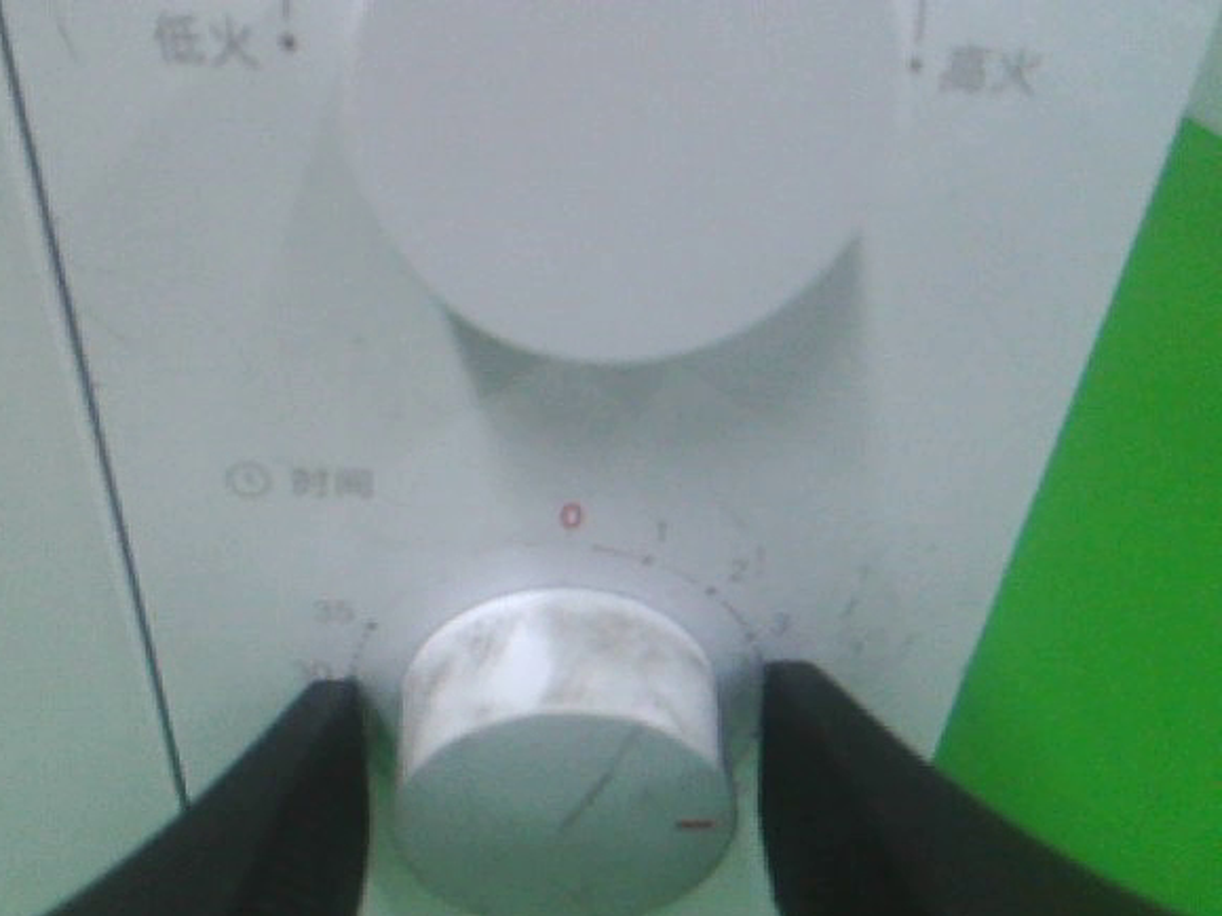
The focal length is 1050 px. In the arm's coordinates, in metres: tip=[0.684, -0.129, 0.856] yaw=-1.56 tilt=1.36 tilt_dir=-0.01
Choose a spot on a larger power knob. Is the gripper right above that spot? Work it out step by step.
Larger power knob: at (611, 169)
Where the gripper would land: (549, 740)
Offset right in the image ~ -0.006 m (measured parallel to the ground, though from here the point appears right of the landing spot)
Offset up in the image ~ -0.014 m (measured parallel to the ground, though from here the point appears above the landing spot)
Image right, in the arm's axes = (cos(yaw), sin(yaw)) = (cos(-1.56), sin(-1.56)) = (0.011, -1.000)
Image up, in the arm's axes = (-sin(yaw), cos(yaw)) = (1.000, 0.011)
Move = offset right * image right + offset up * image up = -0.006 * (0.011, -1.000) + (-0.014) * (1.000, 0.011) = (-0.014, 0.006) m
Target = tip + move = (0.684, -0.129) + (-0.014, 0.006) = (0.670, -0.123) m
Distance to move = sqrt((-0.014)**2 + 0.006**2) = 0.015 m
Lined up (within 0.02 m)? 0.015 < 0.02, so yes
